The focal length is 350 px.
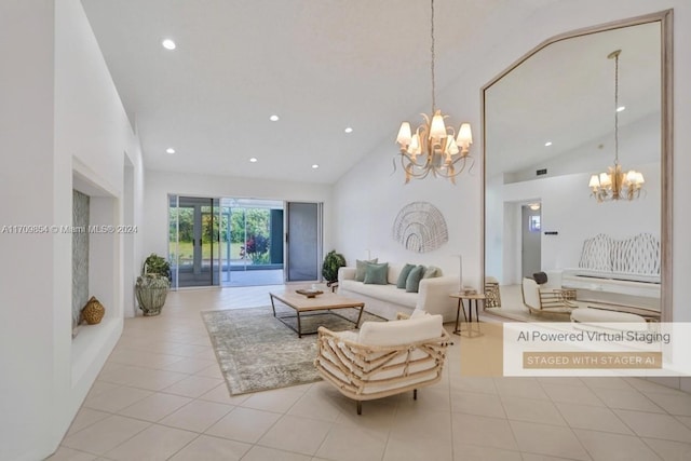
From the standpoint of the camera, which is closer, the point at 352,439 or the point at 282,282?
the point at 352,439

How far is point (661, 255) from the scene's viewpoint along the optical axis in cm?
320

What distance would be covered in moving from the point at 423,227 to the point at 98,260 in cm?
477

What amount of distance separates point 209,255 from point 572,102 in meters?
7.66

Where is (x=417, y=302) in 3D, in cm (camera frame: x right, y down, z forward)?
(103, 104, 500)

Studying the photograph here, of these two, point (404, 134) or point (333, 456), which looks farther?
point (404, 134)

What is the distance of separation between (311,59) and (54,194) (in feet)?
11.7

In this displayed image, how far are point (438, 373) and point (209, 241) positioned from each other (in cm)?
697

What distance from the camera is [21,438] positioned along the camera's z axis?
6.64ft

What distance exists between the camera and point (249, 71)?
4.86 metres

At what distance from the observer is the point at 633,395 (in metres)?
2.96

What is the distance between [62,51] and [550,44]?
474cm

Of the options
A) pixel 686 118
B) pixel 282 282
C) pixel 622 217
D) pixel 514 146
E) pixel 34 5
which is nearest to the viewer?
pixel 34 5

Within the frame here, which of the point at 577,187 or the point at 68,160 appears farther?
the point at 577,187

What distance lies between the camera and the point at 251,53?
4496mm

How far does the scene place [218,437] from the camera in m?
2.29

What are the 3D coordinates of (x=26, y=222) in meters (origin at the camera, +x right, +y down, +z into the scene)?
(-1.93, -0.05, 2.11)

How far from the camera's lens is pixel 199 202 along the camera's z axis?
27.7ft

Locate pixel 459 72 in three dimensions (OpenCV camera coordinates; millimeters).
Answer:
(1734, -2400, 5305)

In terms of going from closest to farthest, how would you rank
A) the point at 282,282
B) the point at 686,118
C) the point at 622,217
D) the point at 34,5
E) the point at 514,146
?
1. the point at 34,5
2. the point at 686,118
3. the point at 622,217
4. the point at 514,146
5. the point at 282,282

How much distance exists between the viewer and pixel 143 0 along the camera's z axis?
3562 mm

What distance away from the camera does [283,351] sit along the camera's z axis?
3.95 m

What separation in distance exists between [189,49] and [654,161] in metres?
5.18
